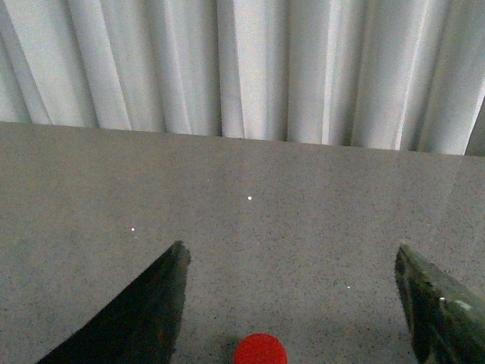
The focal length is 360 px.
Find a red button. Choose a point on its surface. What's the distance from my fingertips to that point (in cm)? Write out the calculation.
Where the fingertips would meet: at (287, 254), depth ≈ 10.2 cm
Red button: at (260, 359), depth ≈ 25.0 cm
Forward = object depth − fingertip depth = 25.0 − 10.2 = 14.8 cm
Right of the fingertips ≈ -0.5 cm
Down from the fingertips ≈ 10.5 cm
Distance = √(forward² + right² + down²) = √(14.8² + (-0.5)² + 10.5²) = 18.2 cm
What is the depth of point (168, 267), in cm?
8.5
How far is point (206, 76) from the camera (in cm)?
66.7
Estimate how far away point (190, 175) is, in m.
0.61
